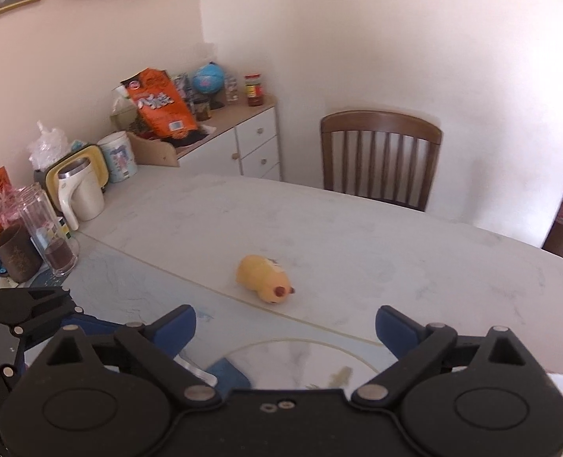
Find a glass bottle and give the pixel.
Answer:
[46,231]

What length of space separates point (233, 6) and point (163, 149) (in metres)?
0.77

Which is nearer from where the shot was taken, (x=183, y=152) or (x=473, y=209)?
(x=183, y=152)

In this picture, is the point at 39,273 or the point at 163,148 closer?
the point at 39,273

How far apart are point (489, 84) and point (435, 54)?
0.22 metres

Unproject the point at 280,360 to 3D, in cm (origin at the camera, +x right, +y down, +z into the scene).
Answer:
(-0.1, 14.8, 30.6)

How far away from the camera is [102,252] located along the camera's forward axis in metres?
0.49

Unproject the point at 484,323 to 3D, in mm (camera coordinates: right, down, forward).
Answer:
(268, 123, 303)

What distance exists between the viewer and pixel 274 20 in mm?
955

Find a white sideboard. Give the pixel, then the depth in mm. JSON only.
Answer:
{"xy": [250, 144], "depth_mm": 1093}

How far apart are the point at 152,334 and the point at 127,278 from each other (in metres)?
0.40

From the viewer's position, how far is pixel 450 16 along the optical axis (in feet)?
2.19

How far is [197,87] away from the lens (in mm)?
1119

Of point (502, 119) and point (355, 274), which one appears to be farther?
point (502, 119)

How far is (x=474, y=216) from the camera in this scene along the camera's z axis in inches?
40.95

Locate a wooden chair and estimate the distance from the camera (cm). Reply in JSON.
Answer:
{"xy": [380, 156], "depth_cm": 106.8}

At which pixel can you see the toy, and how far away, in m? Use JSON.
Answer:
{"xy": [264, 274], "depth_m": 0.356}

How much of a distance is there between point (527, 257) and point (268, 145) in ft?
3.42

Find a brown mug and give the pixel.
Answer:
[16, 257]

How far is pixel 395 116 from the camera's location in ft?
3.08

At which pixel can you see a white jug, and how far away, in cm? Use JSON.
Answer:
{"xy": [83, 196], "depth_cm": 55.2}

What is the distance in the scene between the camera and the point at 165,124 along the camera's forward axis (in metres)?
0.76

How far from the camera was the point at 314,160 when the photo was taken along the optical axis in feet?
4.14
